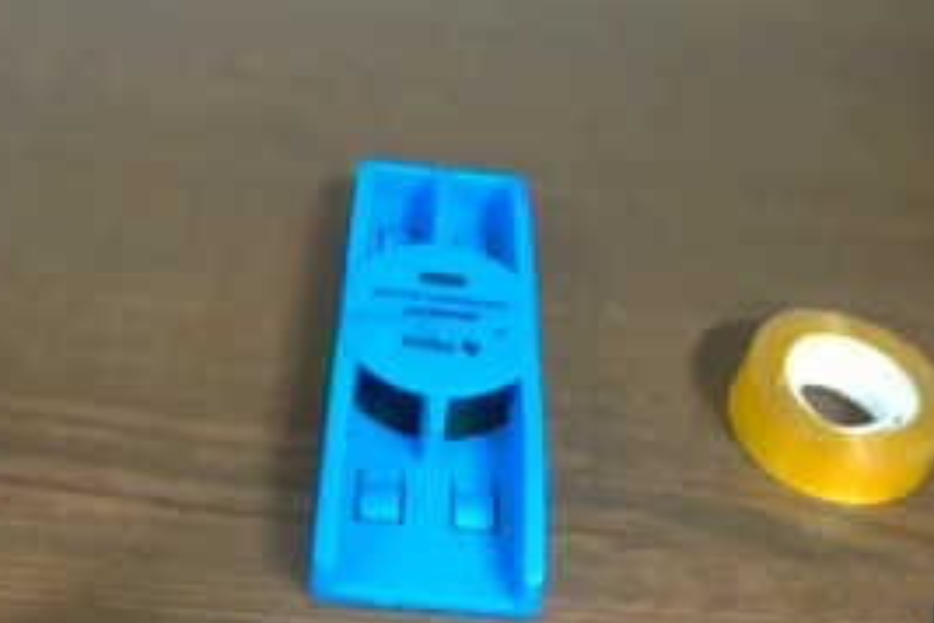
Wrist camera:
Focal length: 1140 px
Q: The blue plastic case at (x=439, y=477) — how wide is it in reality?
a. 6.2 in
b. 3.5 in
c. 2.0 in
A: c
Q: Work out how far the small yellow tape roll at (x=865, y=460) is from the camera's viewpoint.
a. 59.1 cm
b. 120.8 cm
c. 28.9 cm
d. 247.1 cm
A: c
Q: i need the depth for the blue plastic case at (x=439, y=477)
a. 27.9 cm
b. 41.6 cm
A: a
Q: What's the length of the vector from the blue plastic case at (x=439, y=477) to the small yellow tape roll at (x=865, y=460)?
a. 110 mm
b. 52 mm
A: a
